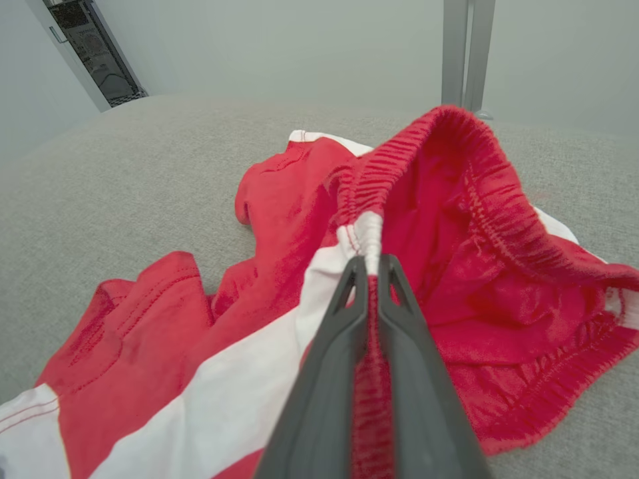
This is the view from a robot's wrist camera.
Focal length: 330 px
- How far is the surface at <18, 350> from where the picture was taken, in mm?
= 225
- Report the depth value at the surface at <512, 303>. In mm, please.
= 131
- Estimate the camera's range to the surface at <138, 374>. In mm, please.
= 169
- Calculate the distance from the surface at <161, 387> to the surface at <138, 374>. In mm, please.
= 19
